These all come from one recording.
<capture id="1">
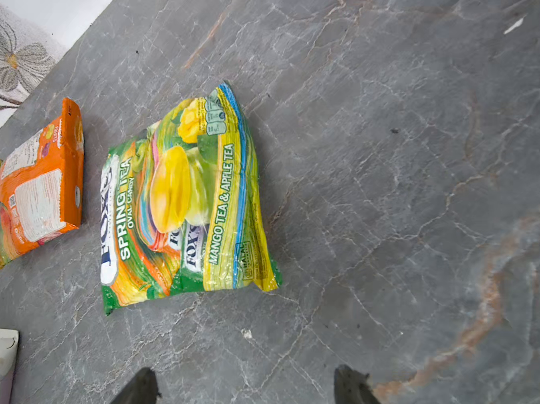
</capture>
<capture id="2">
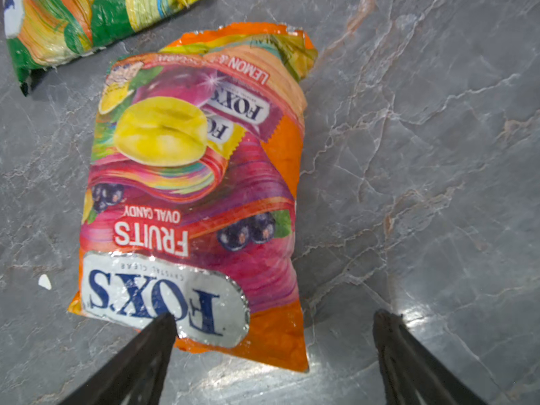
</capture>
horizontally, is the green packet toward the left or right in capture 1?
Left

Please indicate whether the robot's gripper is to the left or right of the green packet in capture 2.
Right

